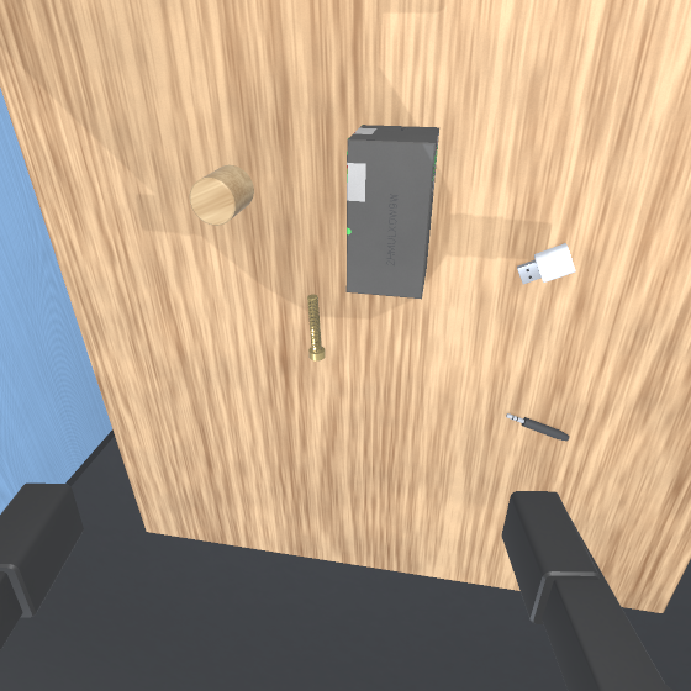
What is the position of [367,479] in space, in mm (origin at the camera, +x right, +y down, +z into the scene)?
(19, 120, 466)

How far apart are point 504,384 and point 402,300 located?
101 millimetres

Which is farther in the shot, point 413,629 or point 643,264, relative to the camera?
point 413,629

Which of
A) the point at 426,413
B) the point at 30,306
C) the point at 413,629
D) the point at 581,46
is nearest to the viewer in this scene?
the point at 581,46

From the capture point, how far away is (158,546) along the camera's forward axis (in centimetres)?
222.3

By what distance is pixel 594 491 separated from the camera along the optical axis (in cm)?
42.4

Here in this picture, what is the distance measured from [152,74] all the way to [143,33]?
0.022 metres

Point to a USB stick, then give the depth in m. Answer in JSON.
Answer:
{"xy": [548, 265], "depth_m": 0.325}

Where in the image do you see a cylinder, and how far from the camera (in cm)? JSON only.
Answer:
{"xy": [221, 195], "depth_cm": 31.5}

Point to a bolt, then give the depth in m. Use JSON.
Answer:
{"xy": [315, 330], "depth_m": 0.384}

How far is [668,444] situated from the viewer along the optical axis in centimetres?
38.7

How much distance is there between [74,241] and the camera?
395mm

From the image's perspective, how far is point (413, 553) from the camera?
0.506 metres

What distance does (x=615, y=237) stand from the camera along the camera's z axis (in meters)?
0.318

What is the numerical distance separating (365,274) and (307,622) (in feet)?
7.801

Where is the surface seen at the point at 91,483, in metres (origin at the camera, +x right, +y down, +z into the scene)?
(-1.020, 0.553, 2.085)

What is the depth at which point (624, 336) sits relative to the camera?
35.0 centimetres

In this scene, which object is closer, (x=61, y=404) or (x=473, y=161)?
(x=473, y=161)

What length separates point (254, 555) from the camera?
212.7cm

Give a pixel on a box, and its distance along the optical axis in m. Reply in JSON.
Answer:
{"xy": [389, 209], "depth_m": 0.285}

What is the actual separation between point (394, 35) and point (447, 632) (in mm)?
2335

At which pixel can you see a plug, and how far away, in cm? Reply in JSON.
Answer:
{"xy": [539, 427], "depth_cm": 39.3}
